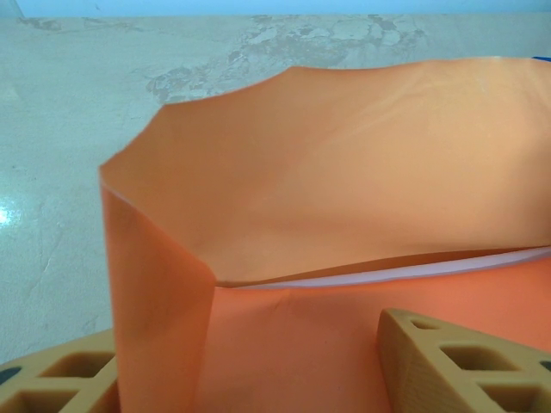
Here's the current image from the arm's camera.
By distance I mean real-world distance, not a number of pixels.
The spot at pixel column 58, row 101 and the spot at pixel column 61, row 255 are 181 millimetres apart.
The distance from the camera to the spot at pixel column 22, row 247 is 252 millimetres.
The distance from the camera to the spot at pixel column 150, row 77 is 373 millimetres.
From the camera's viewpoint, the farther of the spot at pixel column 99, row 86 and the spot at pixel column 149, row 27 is the spot at pixel column 149, row 27.
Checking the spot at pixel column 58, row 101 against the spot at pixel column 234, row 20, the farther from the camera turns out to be the spot at pixel column 234, row 20.
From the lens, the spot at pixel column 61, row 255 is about 252 millimetres away.
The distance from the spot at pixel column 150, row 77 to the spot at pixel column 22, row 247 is 219 millimetres.
